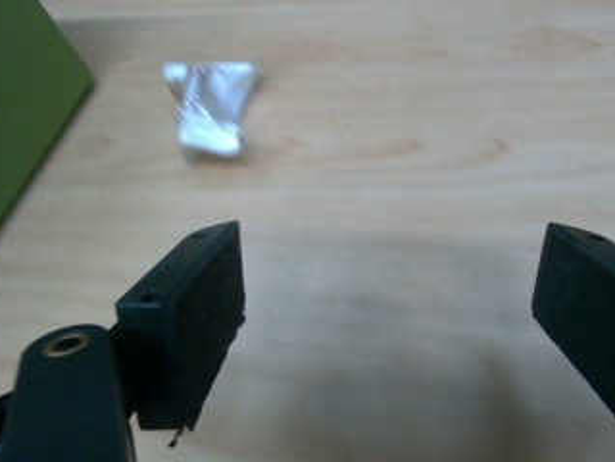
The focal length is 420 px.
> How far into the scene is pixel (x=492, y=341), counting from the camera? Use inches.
4.7
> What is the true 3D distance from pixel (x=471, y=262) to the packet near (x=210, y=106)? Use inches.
4.8
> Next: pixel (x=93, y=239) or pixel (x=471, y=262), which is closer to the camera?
pixel (x=471, y=262)
